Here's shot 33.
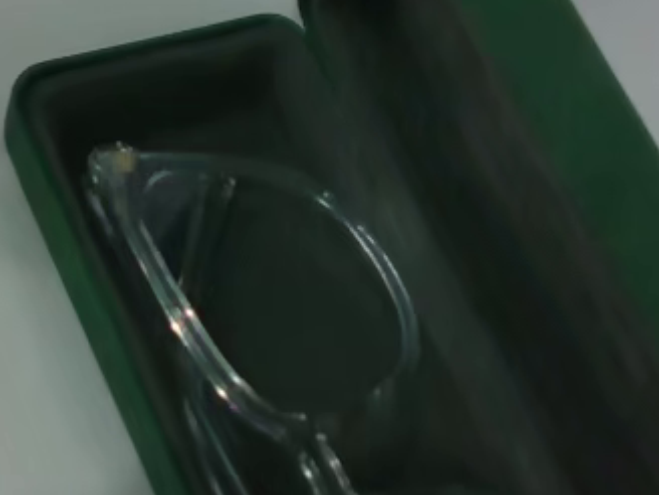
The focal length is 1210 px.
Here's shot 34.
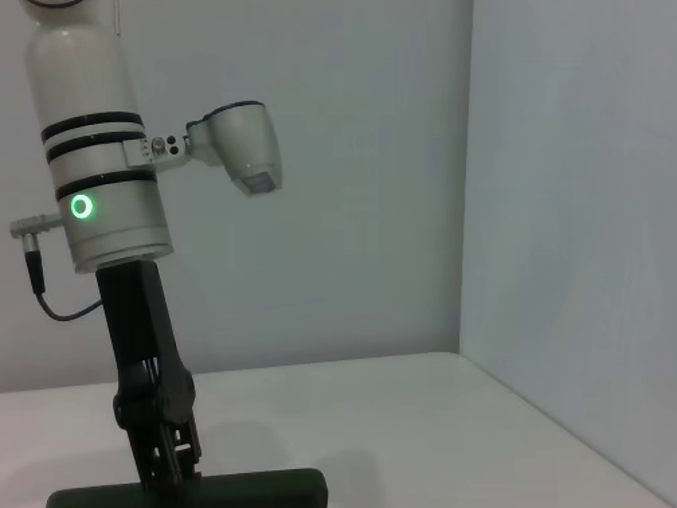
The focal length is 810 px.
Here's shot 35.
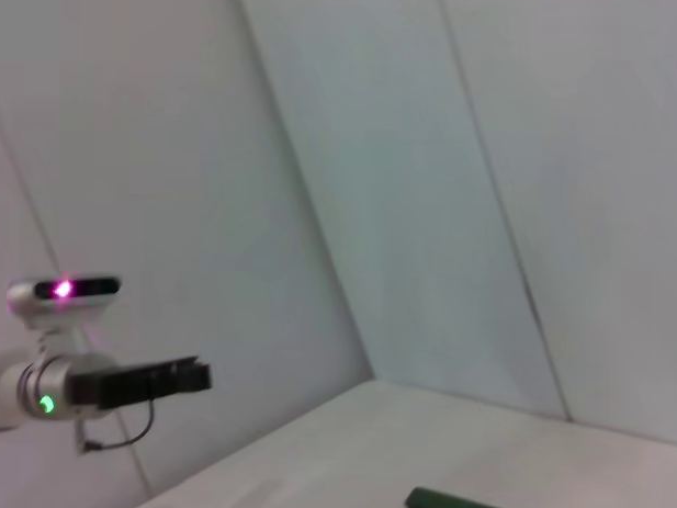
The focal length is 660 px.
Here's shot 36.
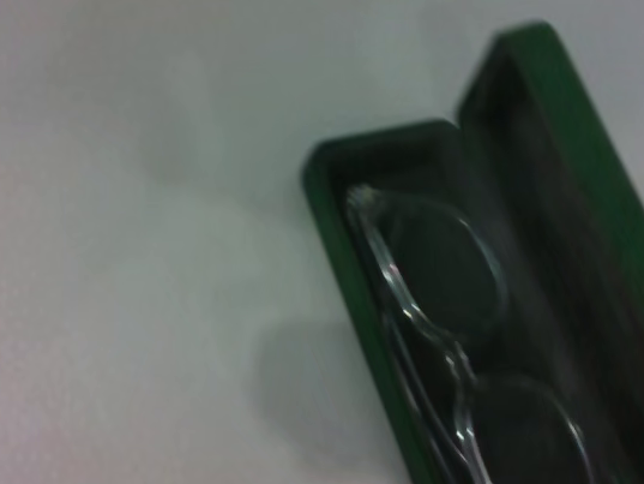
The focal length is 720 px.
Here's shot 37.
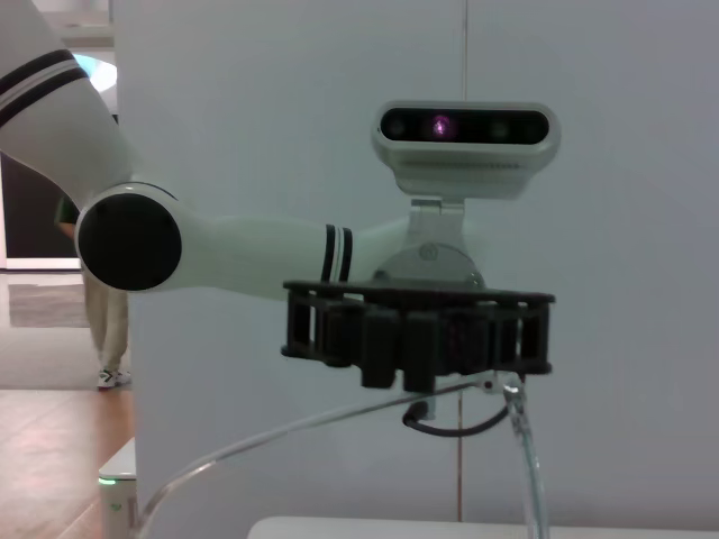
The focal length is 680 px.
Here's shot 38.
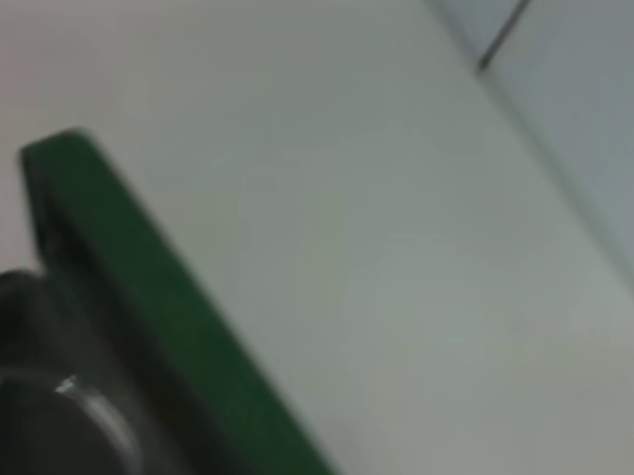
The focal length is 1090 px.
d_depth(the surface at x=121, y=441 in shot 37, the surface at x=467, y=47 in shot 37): 2626 millimetres
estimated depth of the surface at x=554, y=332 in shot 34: 792 millimetres
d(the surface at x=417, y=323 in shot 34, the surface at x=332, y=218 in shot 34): 177 millimetres
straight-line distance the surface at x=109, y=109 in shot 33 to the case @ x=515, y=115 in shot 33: 86 millimetres
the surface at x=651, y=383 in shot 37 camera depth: 768 millimetres
